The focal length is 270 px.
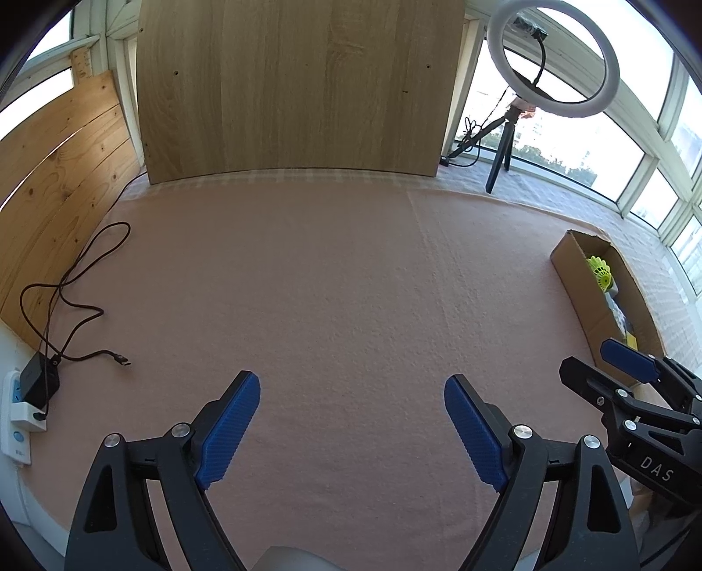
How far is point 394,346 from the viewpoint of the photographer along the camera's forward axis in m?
0.25

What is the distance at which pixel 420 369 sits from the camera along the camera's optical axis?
0.24m

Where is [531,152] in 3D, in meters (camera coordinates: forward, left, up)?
(0.551, -0.504, 0.414)

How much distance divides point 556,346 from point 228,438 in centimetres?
35.8

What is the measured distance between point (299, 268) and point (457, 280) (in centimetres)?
18.7

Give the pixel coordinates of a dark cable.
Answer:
(78,271)

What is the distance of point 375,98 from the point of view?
34.2 centimetres

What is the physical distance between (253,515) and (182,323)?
196mm

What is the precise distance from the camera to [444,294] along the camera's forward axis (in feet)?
0.97

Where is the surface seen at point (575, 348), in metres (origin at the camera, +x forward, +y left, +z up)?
(0.269, -0.301, -0.065)

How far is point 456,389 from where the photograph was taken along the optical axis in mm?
92

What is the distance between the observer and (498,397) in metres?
0.23

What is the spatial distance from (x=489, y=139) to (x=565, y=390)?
603 millimetres

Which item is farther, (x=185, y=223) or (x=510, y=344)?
(x=185, y=223)

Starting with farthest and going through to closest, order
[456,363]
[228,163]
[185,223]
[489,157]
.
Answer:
[489,157]
[228,163]
[185,223]
[456,363]

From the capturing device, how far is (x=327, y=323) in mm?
259

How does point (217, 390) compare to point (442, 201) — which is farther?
point (442, 201)

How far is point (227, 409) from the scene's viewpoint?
3.07 inches
